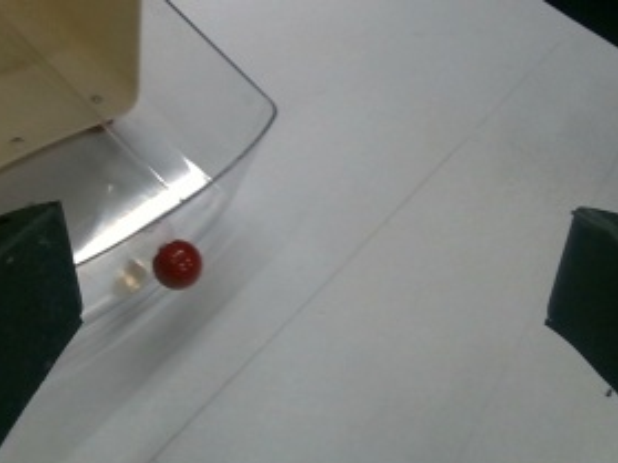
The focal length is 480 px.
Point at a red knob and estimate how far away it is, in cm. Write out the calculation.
Position in the image: (178, 260)
Edges: (161, 248), (194, 281)
Apparent size = √((194 - 161)² + (281 - 248)²) = 47 px
True size ≈ 1.6 cm
Distance = focal length × true size / apparent size = 480 × 1.6 / 47 = 16.3 cm
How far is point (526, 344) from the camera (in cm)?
24.4
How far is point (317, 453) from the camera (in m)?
0.188
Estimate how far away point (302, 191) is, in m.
0.259
